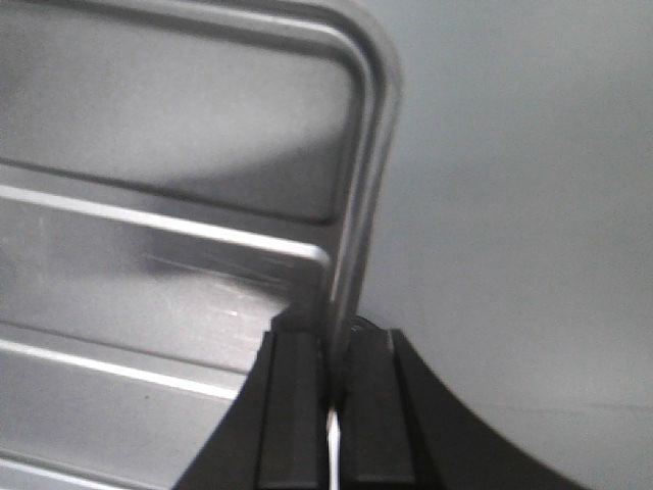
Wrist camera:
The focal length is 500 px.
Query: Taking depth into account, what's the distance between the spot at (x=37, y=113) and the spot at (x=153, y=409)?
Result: 3.6 inches.
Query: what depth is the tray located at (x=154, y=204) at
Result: 5.2 inches.
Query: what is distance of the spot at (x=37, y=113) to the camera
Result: 5.3 inches.
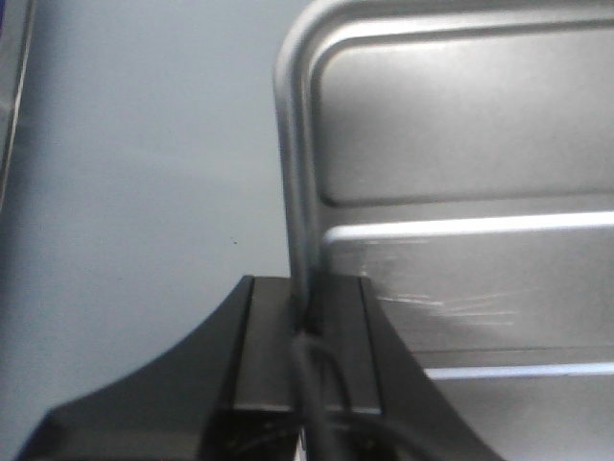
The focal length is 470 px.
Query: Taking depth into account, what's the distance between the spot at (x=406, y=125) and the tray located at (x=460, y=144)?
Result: 0.5 inches.
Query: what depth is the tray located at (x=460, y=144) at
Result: 4.2 inches.
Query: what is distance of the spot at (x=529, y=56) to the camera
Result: 4.1 inches.
